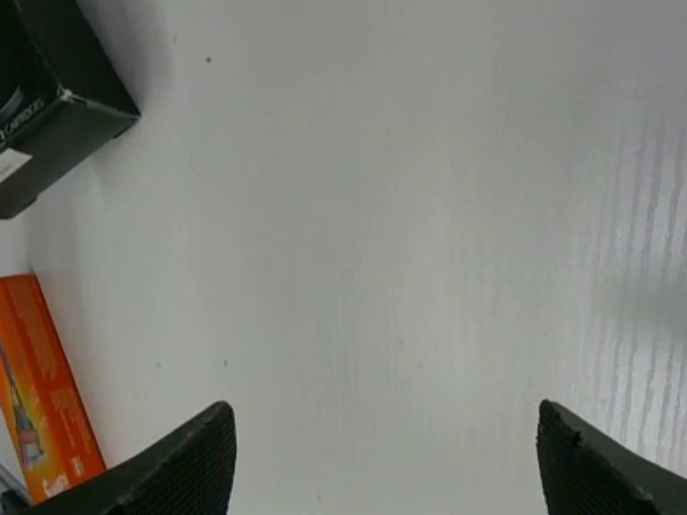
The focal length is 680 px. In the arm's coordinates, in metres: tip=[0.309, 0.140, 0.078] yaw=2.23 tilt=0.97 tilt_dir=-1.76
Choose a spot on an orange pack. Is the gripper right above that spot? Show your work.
Orange pack: at (25, 359)
Spot straight below the gripper: (554, 360)
Gap right in the picture ≈ -0.397 m
Gap up in the picture ≈ -0.064 m
Picture right, in the arm's axes = (cos(yaw), sin(yaw)) = (cos(2.23), sin(2.23)) = (-0.612, 0.790)
Picture up, in the arm's axes = (-sin(yaw), cos(yaw)) = (-0.790, -0.612)
Move = gap right · picture right + gap up · picture up = -0.397 · (-0.612, 0.790) + (-0.064) · (-0.790, -0.612) = (0.294, -0.274) m
Goal = tip + move = (0.309, 0.140) + (0.294, -0.274) = (0.603, -0.134) m
Length of the move = √(0.294² + (-0.274)²) = 0.402 m
Lined up (within 0.02 m)? 0.402 ≥ 0.02, so no
